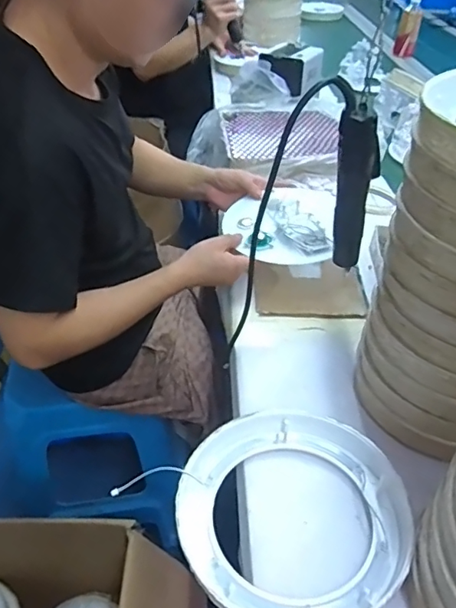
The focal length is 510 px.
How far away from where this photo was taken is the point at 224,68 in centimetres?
172.0

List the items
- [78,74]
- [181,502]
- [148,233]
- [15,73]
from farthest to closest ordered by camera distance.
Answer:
[148,233] > [78,74] > [15,73] > [181,502]

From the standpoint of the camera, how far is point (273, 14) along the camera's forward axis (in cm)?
203.2

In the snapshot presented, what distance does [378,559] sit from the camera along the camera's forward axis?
0.457 meters

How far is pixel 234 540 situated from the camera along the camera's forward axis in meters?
0.504

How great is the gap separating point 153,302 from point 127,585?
42.1cm

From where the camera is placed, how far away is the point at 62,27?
1.965ft

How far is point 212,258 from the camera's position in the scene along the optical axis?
71.5 centimetres

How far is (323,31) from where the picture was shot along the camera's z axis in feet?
8.245

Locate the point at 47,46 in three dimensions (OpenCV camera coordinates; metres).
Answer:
(-0.207, -0.295, 0.585)

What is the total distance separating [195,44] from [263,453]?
4.160 feet

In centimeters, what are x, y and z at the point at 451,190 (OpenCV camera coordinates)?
(17.7, -9.0, 40.7)

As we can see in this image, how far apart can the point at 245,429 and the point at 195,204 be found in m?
1.097

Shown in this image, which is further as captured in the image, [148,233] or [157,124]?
[157,124]

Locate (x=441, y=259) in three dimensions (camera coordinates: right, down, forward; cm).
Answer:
(18.6, -3.8, 44.7)

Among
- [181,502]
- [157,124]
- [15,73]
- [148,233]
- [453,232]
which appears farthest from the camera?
[157,124]

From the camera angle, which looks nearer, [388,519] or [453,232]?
[453,232]

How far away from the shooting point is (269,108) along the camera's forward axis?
49.79 inches

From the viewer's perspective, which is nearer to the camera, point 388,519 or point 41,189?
point 388,519

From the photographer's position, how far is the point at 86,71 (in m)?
0.659

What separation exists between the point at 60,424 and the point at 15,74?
0.632m

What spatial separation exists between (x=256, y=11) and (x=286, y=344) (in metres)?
1.772

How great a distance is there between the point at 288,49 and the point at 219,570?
131.8 cm
